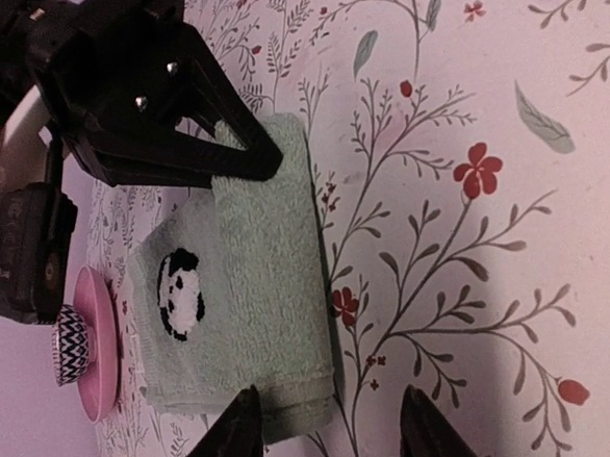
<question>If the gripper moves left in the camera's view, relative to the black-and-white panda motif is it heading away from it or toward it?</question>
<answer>Toward it</answer>
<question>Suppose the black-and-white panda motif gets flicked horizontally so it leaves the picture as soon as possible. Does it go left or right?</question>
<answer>Left</answer>
